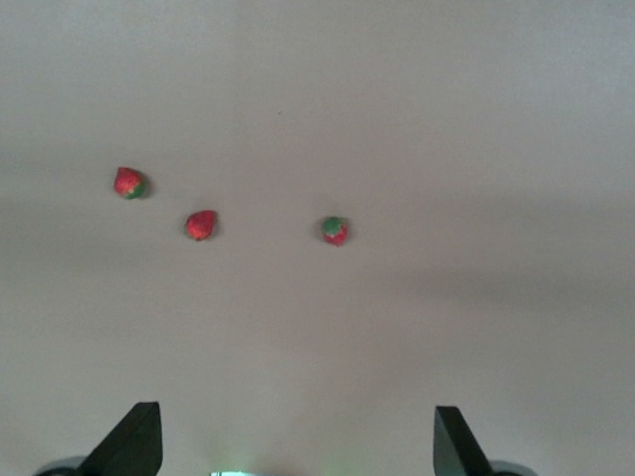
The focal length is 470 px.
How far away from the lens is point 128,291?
602 millimetres

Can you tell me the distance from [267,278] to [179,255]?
114mm

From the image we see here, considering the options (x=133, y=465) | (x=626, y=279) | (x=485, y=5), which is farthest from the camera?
(x=626, y=279)

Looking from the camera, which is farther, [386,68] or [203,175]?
[203,175]

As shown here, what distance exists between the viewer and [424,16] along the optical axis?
0.49m

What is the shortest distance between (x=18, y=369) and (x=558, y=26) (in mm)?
801

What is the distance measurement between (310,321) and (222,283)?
12.5cm

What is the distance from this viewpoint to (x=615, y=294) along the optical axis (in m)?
0.59

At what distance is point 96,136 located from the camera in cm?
54.2

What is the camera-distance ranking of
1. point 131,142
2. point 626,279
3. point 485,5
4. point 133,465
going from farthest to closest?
1. point 626,279
2. point 131,142
3. point 485,5
4. point 133,465

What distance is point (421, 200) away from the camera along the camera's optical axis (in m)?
0.56

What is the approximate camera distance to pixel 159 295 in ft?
1.98

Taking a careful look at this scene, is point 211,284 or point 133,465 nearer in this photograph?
point 133,465

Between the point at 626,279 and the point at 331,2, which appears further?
the point at 626,279

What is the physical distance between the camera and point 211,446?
26.69 inches

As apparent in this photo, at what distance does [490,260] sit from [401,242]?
4.59 inches

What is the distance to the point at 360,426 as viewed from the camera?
662mm

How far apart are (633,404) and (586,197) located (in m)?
0.33

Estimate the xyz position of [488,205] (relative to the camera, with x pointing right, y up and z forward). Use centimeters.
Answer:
(20.8, 3.9, 55.7)

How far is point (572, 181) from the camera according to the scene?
546mm

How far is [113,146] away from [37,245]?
16.4 cm

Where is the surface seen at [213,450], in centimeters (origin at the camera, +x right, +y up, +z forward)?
(-15.2, -31.3, 68.0)

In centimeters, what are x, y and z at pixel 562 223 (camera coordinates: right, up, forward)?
(30.3, 1.8, 56.2)
